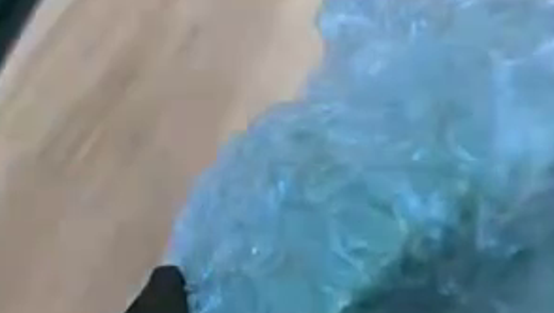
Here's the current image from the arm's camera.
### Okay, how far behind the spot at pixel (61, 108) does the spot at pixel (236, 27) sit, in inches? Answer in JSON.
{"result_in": 1.6}

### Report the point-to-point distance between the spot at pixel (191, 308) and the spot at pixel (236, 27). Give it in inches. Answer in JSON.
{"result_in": 8.5}

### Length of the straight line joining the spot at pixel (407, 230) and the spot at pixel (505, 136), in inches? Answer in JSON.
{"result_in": 0.8}

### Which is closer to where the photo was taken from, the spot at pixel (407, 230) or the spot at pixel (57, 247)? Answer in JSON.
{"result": "spot at pixel (407, 230)"}

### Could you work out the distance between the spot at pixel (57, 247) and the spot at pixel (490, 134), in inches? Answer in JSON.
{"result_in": 7.5}

